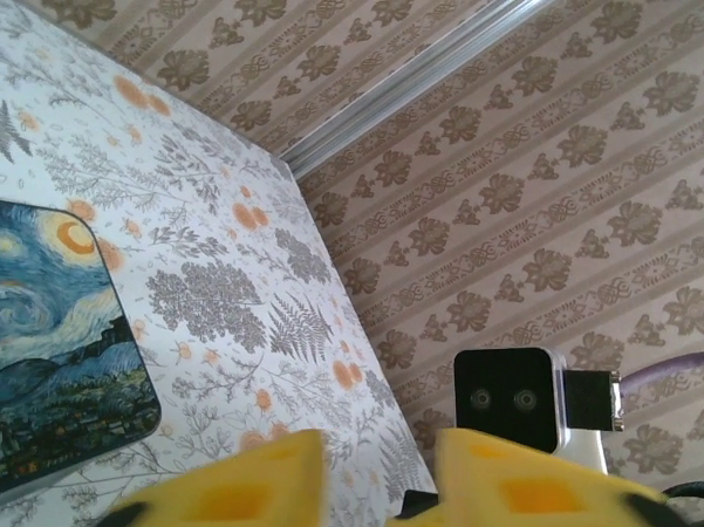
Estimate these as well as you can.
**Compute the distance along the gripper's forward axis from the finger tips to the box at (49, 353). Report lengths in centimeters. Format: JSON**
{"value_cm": 9.4}

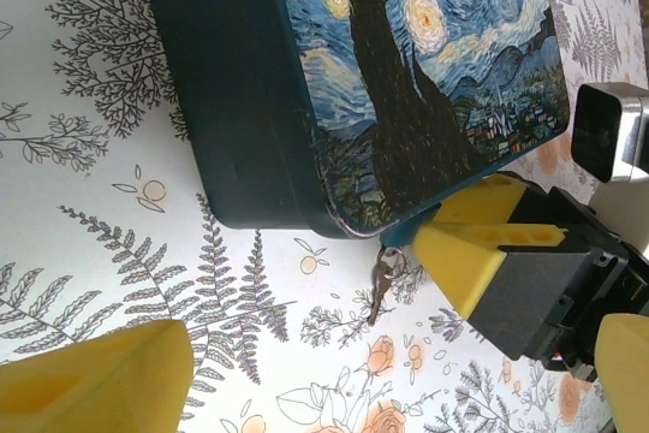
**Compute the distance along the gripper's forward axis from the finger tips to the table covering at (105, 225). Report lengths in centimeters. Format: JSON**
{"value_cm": 5.8}

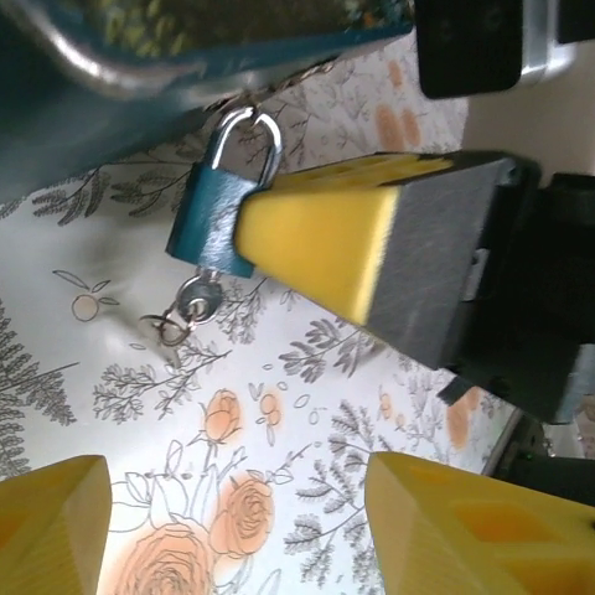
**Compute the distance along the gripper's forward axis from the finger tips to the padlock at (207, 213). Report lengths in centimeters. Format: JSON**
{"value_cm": 4.7}

